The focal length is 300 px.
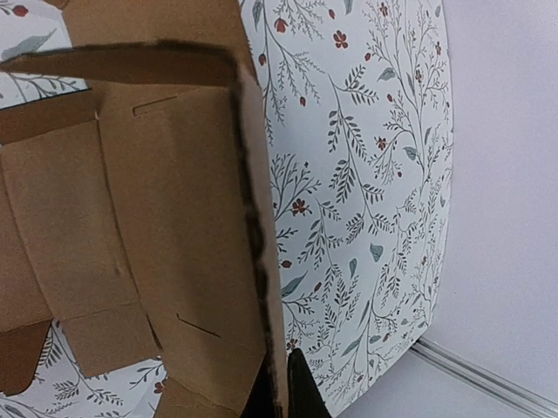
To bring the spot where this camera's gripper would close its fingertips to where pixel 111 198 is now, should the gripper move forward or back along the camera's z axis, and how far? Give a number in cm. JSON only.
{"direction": "forward", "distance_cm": 3.9}

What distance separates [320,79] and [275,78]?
42mm

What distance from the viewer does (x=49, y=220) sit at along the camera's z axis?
119 millimetres

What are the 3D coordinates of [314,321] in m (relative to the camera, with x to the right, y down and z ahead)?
(0.034, 0.113, 0.278)

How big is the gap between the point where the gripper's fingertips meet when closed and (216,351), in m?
0.047

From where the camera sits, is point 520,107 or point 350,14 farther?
point 520,107

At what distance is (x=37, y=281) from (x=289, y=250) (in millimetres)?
179

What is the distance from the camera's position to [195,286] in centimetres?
11.7

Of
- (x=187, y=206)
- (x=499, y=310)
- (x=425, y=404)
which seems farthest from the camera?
(x=425, y=404)

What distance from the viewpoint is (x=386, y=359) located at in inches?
16.62

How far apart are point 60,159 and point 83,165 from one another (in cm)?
1.3

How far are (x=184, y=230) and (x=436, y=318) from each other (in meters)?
0.559

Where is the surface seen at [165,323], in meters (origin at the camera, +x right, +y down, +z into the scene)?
(-0.062, 0.063, 0.144)

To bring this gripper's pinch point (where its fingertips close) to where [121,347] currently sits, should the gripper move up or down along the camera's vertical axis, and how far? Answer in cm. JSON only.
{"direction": "down", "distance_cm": 3.2}

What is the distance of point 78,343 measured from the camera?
0.137 m

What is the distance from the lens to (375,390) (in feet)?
1.537

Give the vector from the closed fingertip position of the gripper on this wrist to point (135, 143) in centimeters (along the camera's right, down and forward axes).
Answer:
(-5.9, -7.8, 1.4)

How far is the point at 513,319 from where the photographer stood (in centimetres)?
35.8

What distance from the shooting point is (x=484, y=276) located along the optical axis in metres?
0.394

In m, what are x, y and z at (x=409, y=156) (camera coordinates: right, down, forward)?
(0.145, -0.057, 0.309)

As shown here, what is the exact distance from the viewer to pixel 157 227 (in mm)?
118

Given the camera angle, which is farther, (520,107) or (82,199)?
(520,107)

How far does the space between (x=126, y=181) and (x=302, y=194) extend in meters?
0.139

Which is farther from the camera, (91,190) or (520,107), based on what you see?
(520,107)

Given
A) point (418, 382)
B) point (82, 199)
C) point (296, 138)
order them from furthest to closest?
point (418, 382) > point (296, 138) > point (82, 199)

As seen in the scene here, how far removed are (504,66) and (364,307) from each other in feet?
1.175

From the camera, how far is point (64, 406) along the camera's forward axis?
14.4 cm
